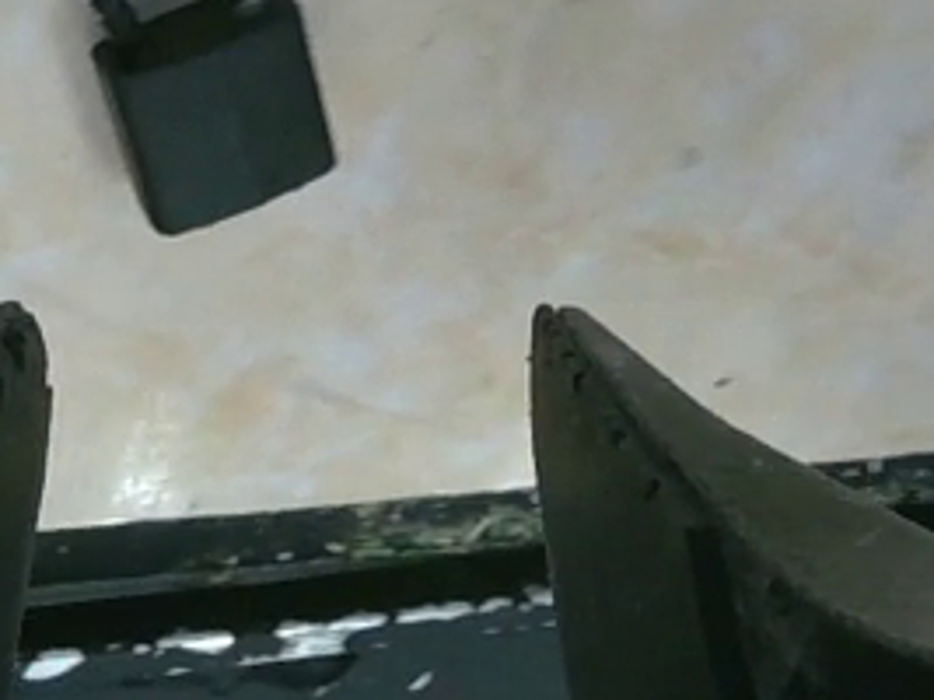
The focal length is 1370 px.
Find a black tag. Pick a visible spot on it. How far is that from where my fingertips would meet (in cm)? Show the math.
Where the fingertips would meet: at (292, 346), depth: about 14.9 cm
Black tag: at (215, 89), depth: about 21.5 cm
Ahead = object depth - fingertip depth = 21.5 - 14.9 = 6.6 cm
Right of the fingertips: about -1.2 cm
Down from the fingertips: about -3.2 cm
Distance = sqrt(ahead^2 + right^2 + down^2) = sqrt(6.6^2 + (-1.2)^2 + (-3.2)^2) = 7.4 cm
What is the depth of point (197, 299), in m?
0.256
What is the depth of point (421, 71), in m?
0.249
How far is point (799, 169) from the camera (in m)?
0.293
